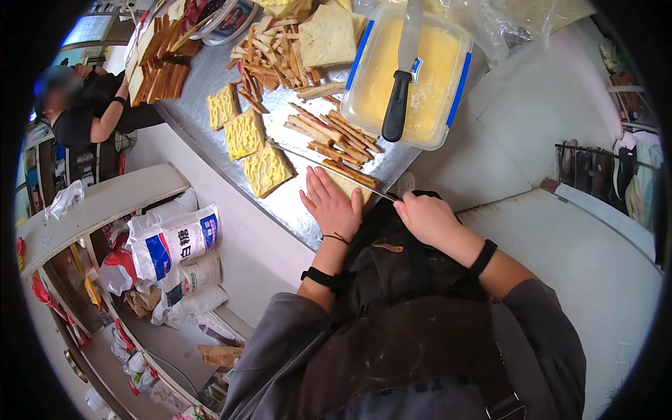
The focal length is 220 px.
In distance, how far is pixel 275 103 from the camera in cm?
42.6

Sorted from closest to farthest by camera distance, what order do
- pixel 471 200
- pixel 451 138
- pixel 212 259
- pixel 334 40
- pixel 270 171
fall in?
pixel 334 40 < pixel 270 171 < pixel 451 138 < pixel 471 200 < pixel 212 259

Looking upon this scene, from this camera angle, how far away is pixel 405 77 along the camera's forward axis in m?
0.270

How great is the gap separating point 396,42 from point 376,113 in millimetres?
133

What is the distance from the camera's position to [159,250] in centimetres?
100.4

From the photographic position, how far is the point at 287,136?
1.478 ft

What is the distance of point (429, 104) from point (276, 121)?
1.079 ft

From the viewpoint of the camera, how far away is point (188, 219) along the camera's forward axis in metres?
1.279

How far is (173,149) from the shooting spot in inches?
59.96

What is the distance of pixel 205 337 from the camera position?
190.6 cm

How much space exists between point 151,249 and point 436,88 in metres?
1.561

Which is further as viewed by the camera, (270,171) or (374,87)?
(270,171)

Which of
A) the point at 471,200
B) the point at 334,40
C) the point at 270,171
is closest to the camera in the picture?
the point at 334,40

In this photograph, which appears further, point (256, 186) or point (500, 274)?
point (256, 186)

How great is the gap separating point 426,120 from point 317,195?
0.246m

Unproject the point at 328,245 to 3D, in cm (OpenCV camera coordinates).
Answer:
(-2.6, 5.6, 41.1)

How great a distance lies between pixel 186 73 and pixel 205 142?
27.5cm

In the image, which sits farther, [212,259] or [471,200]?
[212,259]

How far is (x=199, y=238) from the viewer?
1366 mm

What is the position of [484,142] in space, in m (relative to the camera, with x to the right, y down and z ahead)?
(0.818, -0.421, 0.981)

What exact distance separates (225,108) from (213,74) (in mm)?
146

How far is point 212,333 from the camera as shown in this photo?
1900mm

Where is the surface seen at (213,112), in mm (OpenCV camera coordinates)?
(-330, -268, 436)
